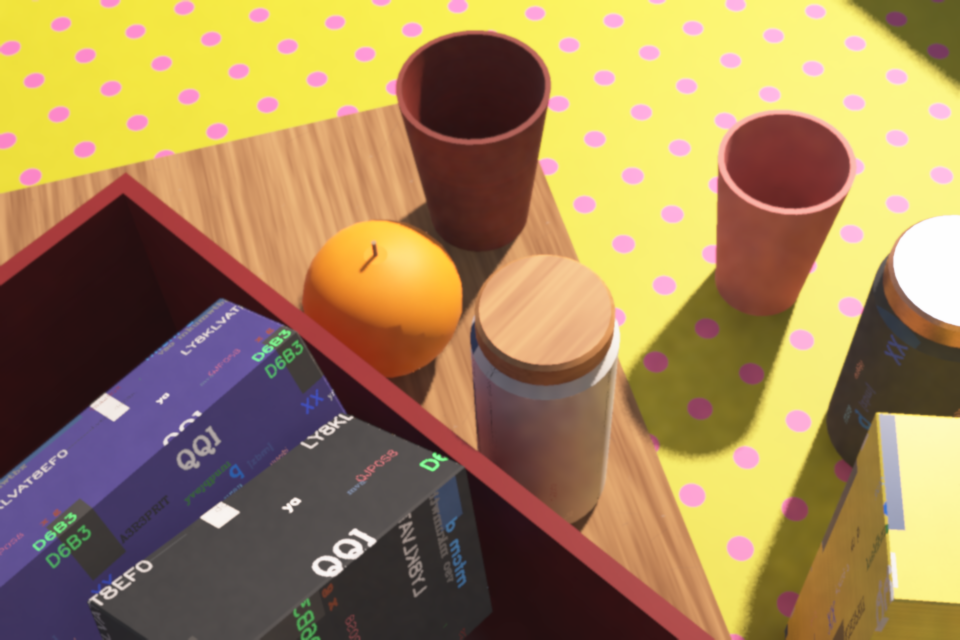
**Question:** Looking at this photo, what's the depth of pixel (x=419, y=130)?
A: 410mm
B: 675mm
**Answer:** B

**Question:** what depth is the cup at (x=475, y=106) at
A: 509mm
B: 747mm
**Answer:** B

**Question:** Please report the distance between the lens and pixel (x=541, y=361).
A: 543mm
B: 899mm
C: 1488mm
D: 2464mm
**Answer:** A

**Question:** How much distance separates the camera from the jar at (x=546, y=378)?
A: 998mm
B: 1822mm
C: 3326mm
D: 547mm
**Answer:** D

